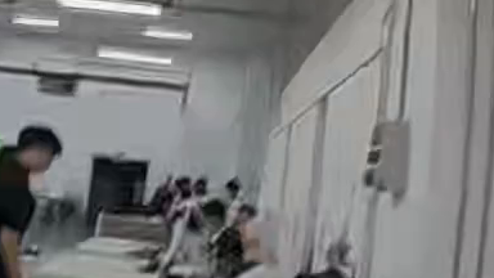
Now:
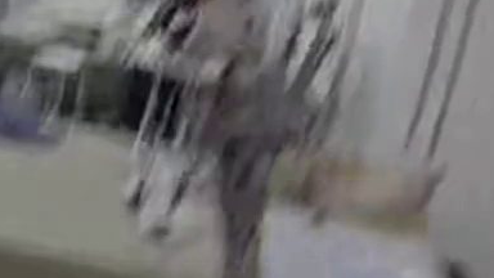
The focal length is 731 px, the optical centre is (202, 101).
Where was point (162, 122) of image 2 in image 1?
out of view
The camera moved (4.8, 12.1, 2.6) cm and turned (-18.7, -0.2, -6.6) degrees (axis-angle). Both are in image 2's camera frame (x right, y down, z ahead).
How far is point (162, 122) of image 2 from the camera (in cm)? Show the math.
Match in image 1: out of view, so can't triangulate
Depth ≈ 406.5 cm
